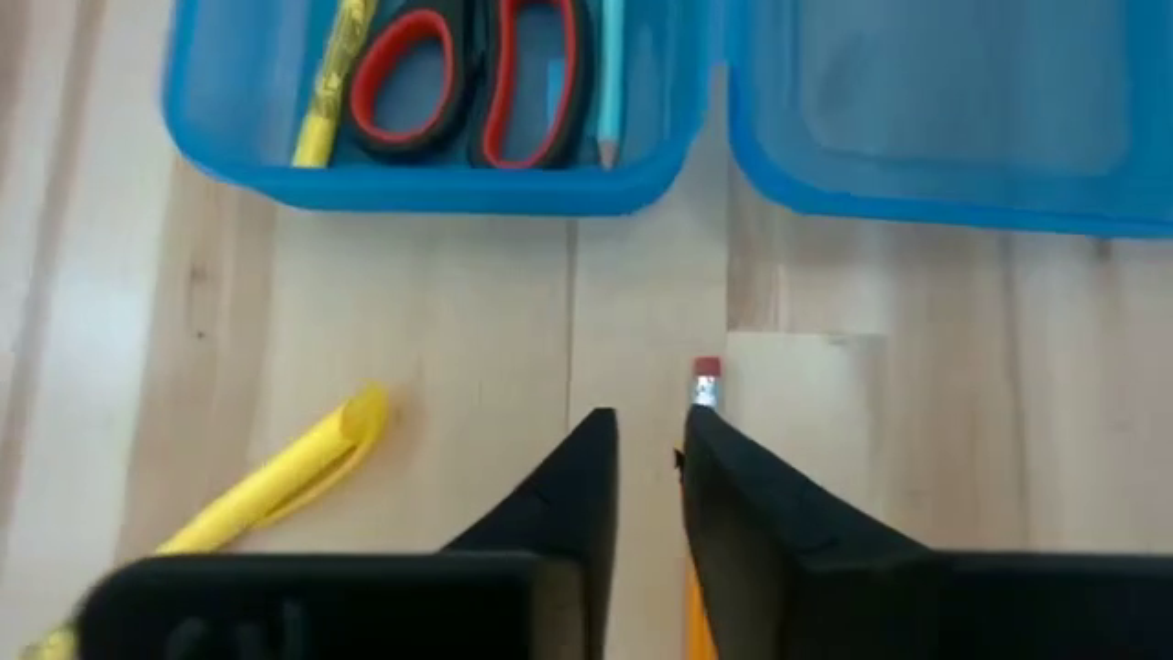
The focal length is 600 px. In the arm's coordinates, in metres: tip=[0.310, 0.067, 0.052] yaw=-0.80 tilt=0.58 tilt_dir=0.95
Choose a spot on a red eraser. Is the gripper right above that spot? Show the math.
Red eraser: at (706, 365)
Going straight down, the gripper lands at: (655, 443)
Offset right in the picture ~ 0.015 m
Offset up in the picture ~ 0.021 m
Picture right, in the arm's axes = (cos(yaw), sin(yaw)) = (cos(-0.80), sin(-0.80)) = (0.697, -0.717)
Picture up, in the arm's axes = (-sin(yaw), cos(yaw)) = (0.717, 0.697)
Move = offset right * picture right + offset up * picture up = 0.015 * (0.697, -0.717) + 0.021 * (0.717, 0.697) = (0.026, 0.004) m
Target = tip + move = (0.310, 0.067) + (0.026, 0.004) = (0.336, 0.071) m
Distance to move = sqrt(0.026**2 + 0.004**2) = 0.026 m
Lined up (within 0.02 m)? 0.026 >= 0.02, so no
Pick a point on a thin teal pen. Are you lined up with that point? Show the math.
Thin teal pen: at (616, 76)
Going straight down, the gripper lands at: (655, 443)
Offset right in the picture ~ -0.009 m
Offset up in the picture ~ 0.105 m
Picture right, in the arm's axes = (cos(yaw), sin(yaw)) = (cos(-0.80), sin(-0.80)) = (0.697, -0.717)
Picture up, in the arm's axes = (-sin(yaw), cos(yaw)) = (0.717, 0.697)
Move = offset right * picture right + offset up * picture up = -0.009 * (0.697, -0.717) + 0.105 * (0.717, 0.697) = (0.069, 0.080) m
Target = tip + move = (0.310, 0.067) + (0.069, 0.080) = (0.379, 0.147) m
Distance to move = sqrt(0.069**2 + 0.080**2) = 0.106 m
Lined up (within 0.02 m)? 0.106 >= 0.02, so no
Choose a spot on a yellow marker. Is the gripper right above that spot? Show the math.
Yellow marker: at (339, 61)
Going straight down, the gripper lands at: (655, 443)
Offset right in the picture ~ -0.092 m
Offset up in the picture ~ 0.113 m
Picture right, in the arm's axes = (cos(yaw), sin(yaw)) = (cos(-0.80), sin(-0.80)) = (0.697, -0.717)
Picture up, in the arm's axes = (-sin(yaw), cos(yaw)) = (0.717, 0.697)
Move = offset right * picture right + offset up * picture up = -0.092 * (0.697, -0.717) + 0.113 * (0.717, 0.697) = (0.017, 0.145) m
Target = tip + move = (0.310, 0.067) + (0.017, 0.145) = (0.327, 0.212) m
Distance to move = sqrt(0.017**2 + 0.145**2) = 0.146 m
Lined up (within 0.02 m)? 0.146 >= 0.02, so no
